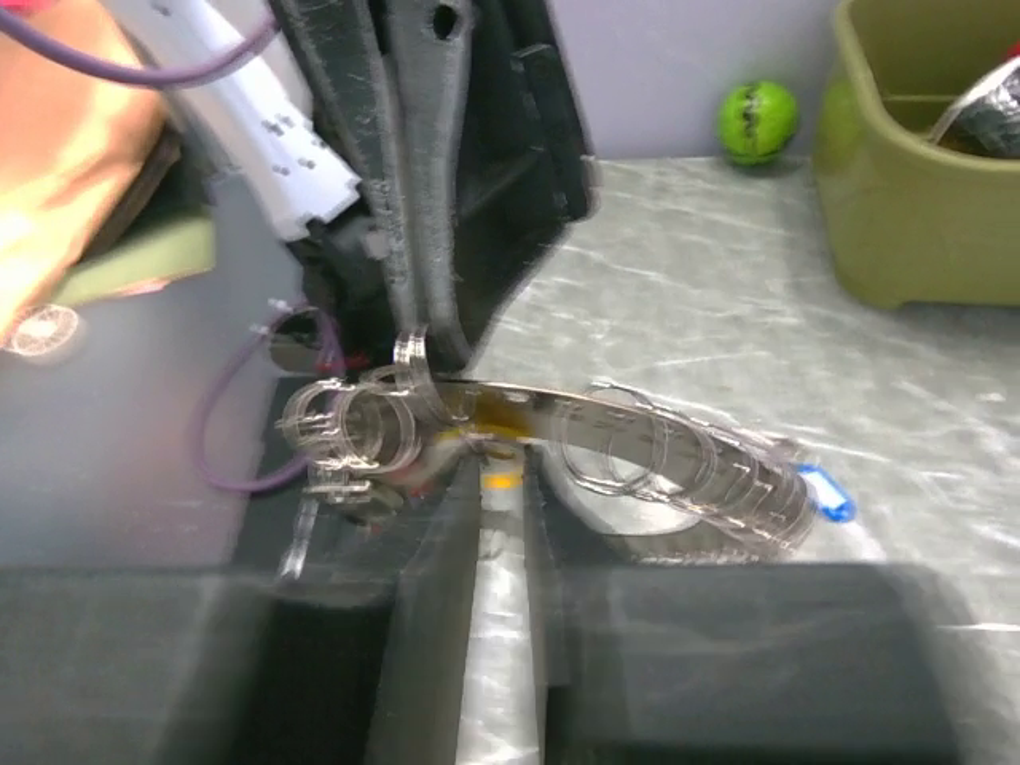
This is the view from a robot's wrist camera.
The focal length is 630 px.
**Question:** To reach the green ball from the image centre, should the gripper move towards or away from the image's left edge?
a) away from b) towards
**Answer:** a

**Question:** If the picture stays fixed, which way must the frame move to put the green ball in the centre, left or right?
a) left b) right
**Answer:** b

